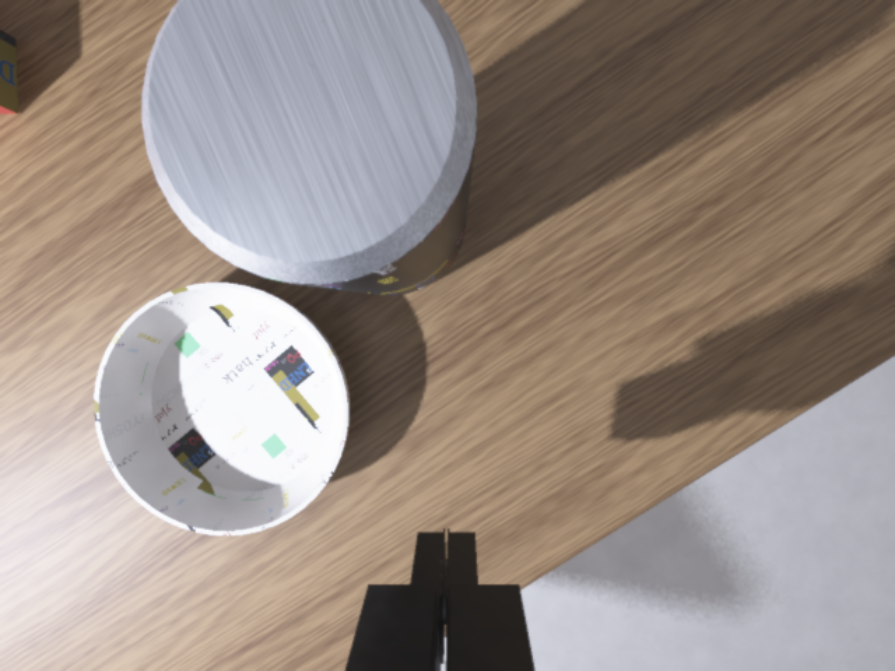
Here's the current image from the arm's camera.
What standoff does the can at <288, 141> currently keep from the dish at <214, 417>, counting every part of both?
About 20 mm
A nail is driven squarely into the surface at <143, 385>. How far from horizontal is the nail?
About 40°
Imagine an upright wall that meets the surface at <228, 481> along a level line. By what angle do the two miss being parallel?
About 89°
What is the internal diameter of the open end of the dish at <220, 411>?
About 102 mm
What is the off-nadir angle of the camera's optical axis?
About 4°
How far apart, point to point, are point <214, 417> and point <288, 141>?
About 164 mm
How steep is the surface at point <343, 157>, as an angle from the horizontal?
About 0°
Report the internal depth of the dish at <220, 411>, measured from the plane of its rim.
About 20 mm
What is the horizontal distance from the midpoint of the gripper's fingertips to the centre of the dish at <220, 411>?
About 104 mm
